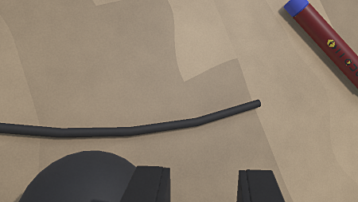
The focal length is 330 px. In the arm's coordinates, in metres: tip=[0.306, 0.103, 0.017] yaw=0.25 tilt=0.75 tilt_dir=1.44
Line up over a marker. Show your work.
Marker: pixel (336, 48)
Going straight down, the gripper lands at: (151, 190)
Gap right in the picture ≈ 0.122 m
Gap up in the picture ≈ 0.099 m
Picture right, in the arm's axes = (cos(yaw), sin(yaw)) = (cos(0.25), sin(0.25)) = (0.969, 0.247)
Picture up, in the arm's axes = (-sin(yaw), cos(yaw)) = (-0.247, 0.969)
Move = gap right × picture right + gap up × picture up = 0.122 × (0.969, 0.247) + 0.099 × (-0.247, 0.969) = (0.094, 0.126) m
New position = tip + move = (0.306, 0.103) + (0.094, 0.126) = (0.400, 0.229) m
Distance to move = √(0.094² + 0.126²) = 0.157 m
Lined up before moving (within 0.02 m)? 0.157 ≥ 0.02, so no
